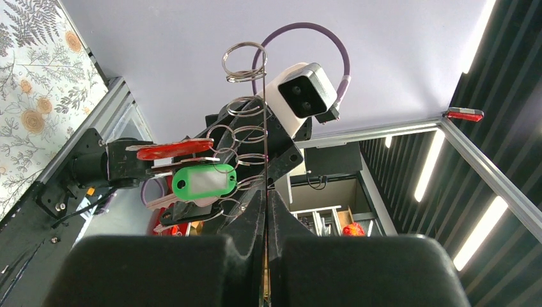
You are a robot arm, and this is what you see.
farther one between point x=232, y=128 and the green key at x=203, y=181 = point x=232, y=128
lens-to-point x=445, y=215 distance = 3.19 meters
point x=529, y=69 depth from viewpoint = 1.89 meters
camera distance difference point x=378, y=149 vs point x=220, y=39 = 4.07 meters
point x=497, y=54 vs point x=353, y=71 nearer camera = point x=353, y=71
point x=529, y=69 to the green key at x=203, y=181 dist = 2.57 meters
